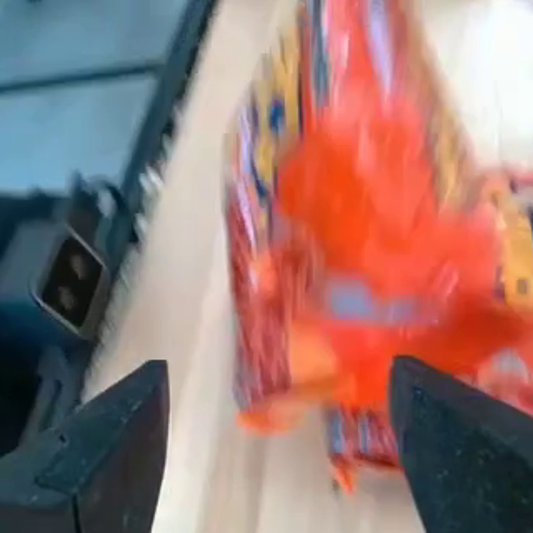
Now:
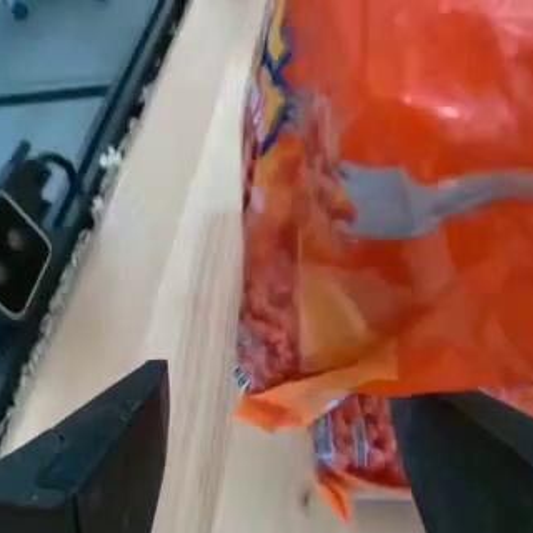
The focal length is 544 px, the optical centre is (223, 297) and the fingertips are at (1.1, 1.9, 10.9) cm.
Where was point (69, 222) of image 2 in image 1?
[118, 243]
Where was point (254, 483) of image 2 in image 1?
[290, 472]
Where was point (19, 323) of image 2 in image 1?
[82, 337]
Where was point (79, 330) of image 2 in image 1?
[134, 340]
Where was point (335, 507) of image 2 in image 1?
[345, 485]
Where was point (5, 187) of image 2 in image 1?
[70, 221]
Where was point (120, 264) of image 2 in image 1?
[168, 281]
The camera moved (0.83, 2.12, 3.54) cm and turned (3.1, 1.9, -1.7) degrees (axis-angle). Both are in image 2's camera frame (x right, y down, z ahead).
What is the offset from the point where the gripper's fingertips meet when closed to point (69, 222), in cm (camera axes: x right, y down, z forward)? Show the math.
Same point in image 1: (118, 243)
Lens distortion: small
With the camera's turn undone = (118, 243) rotated by (-3.1, -1.9, 1.7) degrees = (101, 269)
Disparity in y = 269 − 222 = 47 px
Pixels from centre = 269 − 297 = -28 px
Depth = (focal length × move down − pixels from centre × move ahead) / disparity = (544 × 2.12 − (-28) × 3.54) / 47 = (1153.28 − (-99.12)) / 47 = 1252.4 / 47 = 26.6 cm
Right of the camera = (x − centre x) × depth / focal length = (69 − 223) × 26.6 / 544 = -7.5 cm
Down from the camera = (y − centre y) × depth / focal length = (222 − 297) × 26.6 / 544 = -3.7 cm
From the fingertips = (right, down, depth) − fingertips = (-7.5, -3.7, 26.6) − (1.1, 1.9, 10.9) = (-8.6, -5.6, 15.7) cm
Between the fingers? no
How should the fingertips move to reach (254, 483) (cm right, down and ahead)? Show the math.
Same point in image 1: (290, 472)
Lens distortion: small
With the camera's turn undone = (290, 472) rotated by (-3.1, -1.9, 1.7) degrees = (267, 506)
Disparity in y = 506 − 483 = 23 px
Pixels from centre = 506 − 297 = 209 px
Depth = (focal length × move down − pixels from centre × move ahead) / disparity = (544 × 2.12 − 209 × 3.54) / 23 = (1153.28 − 739.86) / 23 = 413.42 / 23 = 18.0 cm
Right of the camera = (x − centre x) × depth / focal length = (254 − 223) × 18.0 / 544 = 1.0 cm
Down from the camera = (y − centre y) × depth / focal length = (483 − 297) × 18.0 / 544 = 6.2 cm
From the fingertips = (right, down, depth) − fingertips = (1.0, 6.2, 18.0) − (1.1, 1.9, 10.9) = (-0.1, 4.3, 7.1) cm
Between the fingers? no
